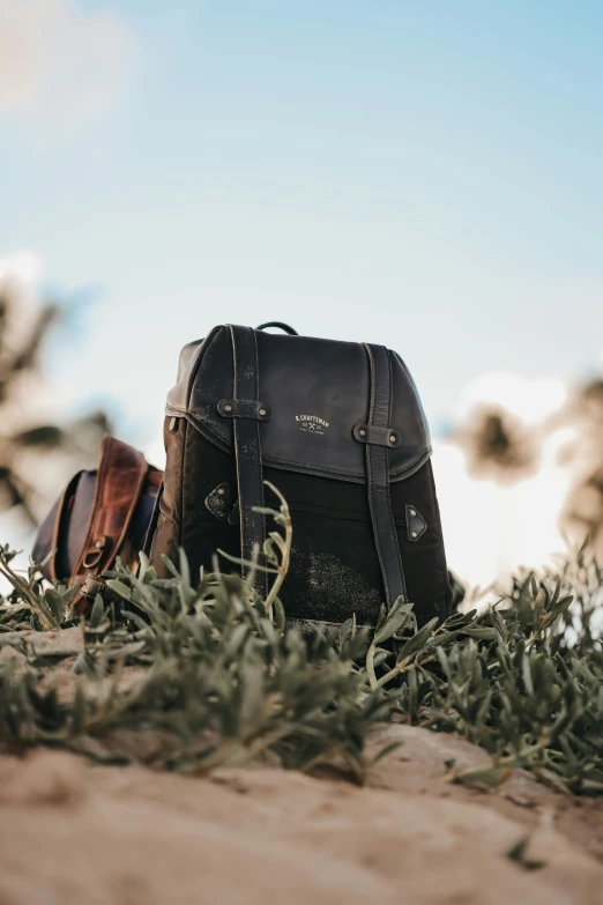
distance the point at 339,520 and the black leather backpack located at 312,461 0.3 ft
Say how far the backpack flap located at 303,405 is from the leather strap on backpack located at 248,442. 0.3 ft
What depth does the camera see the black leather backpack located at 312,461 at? 5.8 ft
